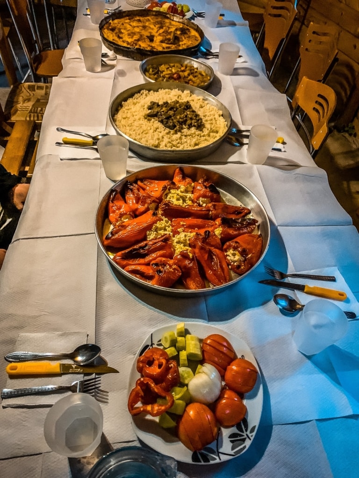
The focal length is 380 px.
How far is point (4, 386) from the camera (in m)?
0.67
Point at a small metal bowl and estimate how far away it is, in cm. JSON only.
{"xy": [170, 153], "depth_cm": 106.3}
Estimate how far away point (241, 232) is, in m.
0.89
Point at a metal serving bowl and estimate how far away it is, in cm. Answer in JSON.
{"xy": [194, 173], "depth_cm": 102.0}
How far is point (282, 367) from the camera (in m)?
0.74
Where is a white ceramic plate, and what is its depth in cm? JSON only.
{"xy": [226, 435], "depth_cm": 62.5}
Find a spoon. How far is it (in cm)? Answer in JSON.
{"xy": [74, 356], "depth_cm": 70.4}
